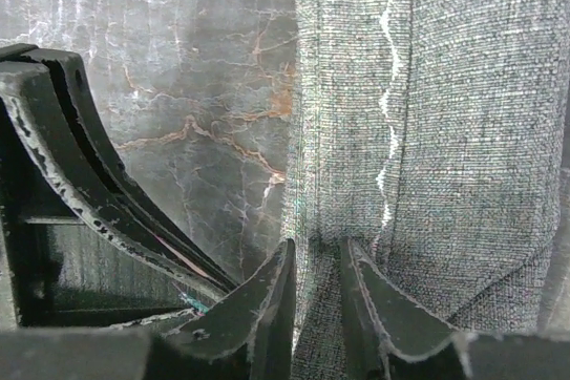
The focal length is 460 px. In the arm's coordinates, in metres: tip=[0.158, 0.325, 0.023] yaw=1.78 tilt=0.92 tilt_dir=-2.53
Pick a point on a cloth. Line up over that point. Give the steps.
Cloth: pixel (438, 25)
Going straight down, the gripper lands at: (325, 248)
Gap right in the picture: about 0.038 m
Gap up in the picture: about 0.068 m
Picture right, in the arm's axes = (cos(yaw), sin(yaw)) = (cos(1.78), sin(1.78)) = (-0.208, 0.978)
Picture up, in the arm's axes = (-sin(yaw), cos(yaw)) = (-0.978, -0.208)
Move = gap right * picture right + gap up * picture up = 0.038 * (-0.208, 0.978) + 0.068 * (-0.978, -0.208) = (-0.074, 0.023) m
Target = tip + move = (0.158, 0.325) + (-0.074, 0.023) = (0.084, 0.348) m
Distance to move = sqrt((-0.074)^2 + 0.023^2) = 0.077 m
Lined up before moving (within 0.02 m)? 0.077 >= 0.02, so no
